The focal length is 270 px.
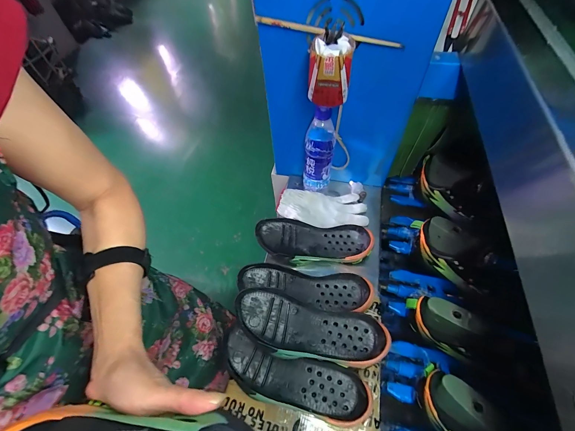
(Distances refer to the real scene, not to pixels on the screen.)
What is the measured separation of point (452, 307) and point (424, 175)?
312mm

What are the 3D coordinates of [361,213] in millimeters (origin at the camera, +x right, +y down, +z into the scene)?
(172, -5, 618)

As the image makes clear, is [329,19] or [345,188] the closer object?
[329,19]

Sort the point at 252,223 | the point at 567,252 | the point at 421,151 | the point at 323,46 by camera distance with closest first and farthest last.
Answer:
the point at 323,46 → the point at 567,252 → the point at 421,151 → the point at 252,223

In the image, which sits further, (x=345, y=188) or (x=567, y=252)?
(x=345, y=188)

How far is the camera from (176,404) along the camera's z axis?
0.206 metres

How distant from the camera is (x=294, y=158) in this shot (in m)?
0.673

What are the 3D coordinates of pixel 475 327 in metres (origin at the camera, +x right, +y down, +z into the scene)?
(0.287, 0.171, 0.409)

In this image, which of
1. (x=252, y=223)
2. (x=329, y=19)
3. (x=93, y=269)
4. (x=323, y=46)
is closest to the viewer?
(x=93, y=269)

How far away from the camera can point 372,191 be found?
2.217ft

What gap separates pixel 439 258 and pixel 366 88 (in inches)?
14.08

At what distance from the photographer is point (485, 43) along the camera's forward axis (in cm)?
40.5

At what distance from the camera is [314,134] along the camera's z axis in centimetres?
55.2

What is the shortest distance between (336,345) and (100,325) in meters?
0.324

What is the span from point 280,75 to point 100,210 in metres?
0.388

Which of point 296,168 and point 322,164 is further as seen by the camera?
point 296,168

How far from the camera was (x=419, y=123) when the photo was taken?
0.536m

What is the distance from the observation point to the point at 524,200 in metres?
0.518

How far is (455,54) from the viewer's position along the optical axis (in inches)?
16.96

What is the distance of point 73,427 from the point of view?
0.215m

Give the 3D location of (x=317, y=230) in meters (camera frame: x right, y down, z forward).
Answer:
(0.064, 0.032, 0.576)

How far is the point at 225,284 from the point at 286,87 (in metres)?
1.032

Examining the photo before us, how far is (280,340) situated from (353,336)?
0.119 m
